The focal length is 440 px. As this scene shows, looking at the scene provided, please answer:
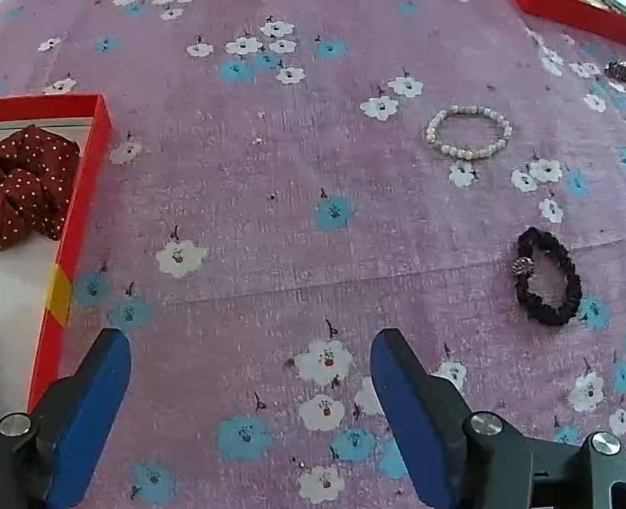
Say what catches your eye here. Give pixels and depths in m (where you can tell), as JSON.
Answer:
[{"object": "floral counter", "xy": [289, 185], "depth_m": 0.259}, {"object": "red tray", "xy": [74, 235], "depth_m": 0.214}, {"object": "black hair tie", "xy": [548, 275]}, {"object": "pearl bracelet", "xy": [469, 133]}]

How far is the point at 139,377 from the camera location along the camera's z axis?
0.656 ft

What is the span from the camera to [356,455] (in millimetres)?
193

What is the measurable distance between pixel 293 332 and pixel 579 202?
221 mm

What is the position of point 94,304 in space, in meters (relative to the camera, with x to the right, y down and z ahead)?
(-0.116, 0.029, 0.214)

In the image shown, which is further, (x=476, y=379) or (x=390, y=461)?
(x=476, y=379)

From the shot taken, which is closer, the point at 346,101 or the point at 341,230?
the point at 341,230

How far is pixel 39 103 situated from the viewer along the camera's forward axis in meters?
0.245

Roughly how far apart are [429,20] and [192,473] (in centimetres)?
39.6

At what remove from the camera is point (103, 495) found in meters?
0.170

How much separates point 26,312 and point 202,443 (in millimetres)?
120

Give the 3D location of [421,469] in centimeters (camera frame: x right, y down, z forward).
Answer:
(2.3, 4.4, 8.1)

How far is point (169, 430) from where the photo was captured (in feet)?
0.623

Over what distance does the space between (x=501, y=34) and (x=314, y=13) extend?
0.598ft

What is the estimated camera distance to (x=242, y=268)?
0.232m

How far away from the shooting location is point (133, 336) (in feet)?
0.686

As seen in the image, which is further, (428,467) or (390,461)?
(390,461)

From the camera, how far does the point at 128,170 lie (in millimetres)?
255
